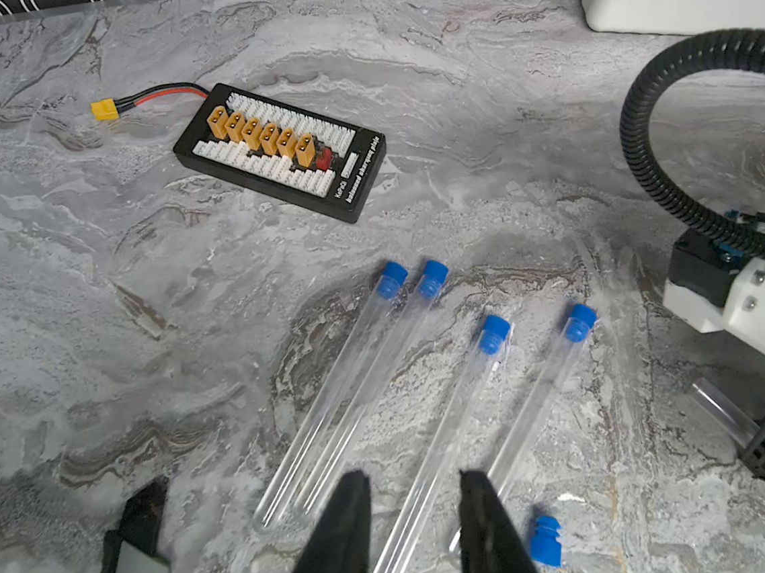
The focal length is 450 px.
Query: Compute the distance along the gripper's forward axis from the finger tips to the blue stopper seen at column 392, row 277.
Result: Close to 19.3 cm.
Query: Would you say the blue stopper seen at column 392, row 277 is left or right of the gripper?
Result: It's left for the blue stopper seen at column 392, row 277.
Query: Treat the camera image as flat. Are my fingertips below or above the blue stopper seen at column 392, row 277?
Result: The fingertips appear below the blue stopper seen at column 392, row 277 in the camera image.
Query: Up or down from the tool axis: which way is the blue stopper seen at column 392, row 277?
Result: You'd move down.
